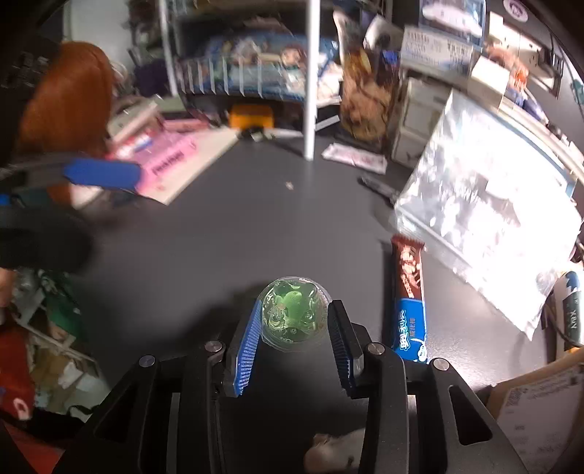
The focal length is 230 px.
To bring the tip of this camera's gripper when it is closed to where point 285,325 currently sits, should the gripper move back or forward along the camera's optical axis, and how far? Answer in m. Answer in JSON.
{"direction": "back", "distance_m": 0.023}

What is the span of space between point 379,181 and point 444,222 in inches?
3.80

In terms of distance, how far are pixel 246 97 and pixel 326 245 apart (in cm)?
30.6

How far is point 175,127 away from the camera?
0.285 metres

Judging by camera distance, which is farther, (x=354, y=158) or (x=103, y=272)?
(x=354, y=158)

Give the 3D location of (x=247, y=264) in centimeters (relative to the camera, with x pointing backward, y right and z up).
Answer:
(-17.9, -3.5, -1.3)

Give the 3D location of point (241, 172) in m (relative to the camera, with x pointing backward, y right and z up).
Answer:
(-0.258, -0.060, 0.092)

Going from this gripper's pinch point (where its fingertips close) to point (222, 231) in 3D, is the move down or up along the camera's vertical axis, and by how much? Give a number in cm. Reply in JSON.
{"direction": "up", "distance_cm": 5.1}

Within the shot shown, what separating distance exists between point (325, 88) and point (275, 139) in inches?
4.31

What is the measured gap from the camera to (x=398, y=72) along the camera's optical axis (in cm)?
19.2

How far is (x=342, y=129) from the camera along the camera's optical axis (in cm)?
30.4

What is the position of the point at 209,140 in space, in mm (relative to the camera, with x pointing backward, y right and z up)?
(-305, -127, 167)

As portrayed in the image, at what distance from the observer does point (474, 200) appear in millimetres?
160

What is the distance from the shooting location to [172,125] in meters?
0.278

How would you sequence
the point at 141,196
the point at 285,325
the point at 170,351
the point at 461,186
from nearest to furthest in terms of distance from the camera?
the point at 285,325
the point at 170,351
the point at 461,186
the point at 141,196

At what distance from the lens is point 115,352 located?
125 mm

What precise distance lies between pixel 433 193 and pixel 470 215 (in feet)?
0.146

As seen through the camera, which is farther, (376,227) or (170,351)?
(376,227)

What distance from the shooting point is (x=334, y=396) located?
118 millimetres

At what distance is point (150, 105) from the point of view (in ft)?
0.902

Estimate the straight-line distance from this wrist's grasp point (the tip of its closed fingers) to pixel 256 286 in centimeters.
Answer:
4.8

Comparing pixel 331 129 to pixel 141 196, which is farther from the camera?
pixel 331 129

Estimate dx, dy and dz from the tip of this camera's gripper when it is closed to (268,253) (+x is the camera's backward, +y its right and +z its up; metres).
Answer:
(-0.056, -0.020, 0.032)

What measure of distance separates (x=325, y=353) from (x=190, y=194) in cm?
21.4

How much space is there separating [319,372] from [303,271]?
7.8 centimetres

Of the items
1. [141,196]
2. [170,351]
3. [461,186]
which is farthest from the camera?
[141,196]

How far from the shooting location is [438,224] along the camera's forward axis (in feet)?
0.597
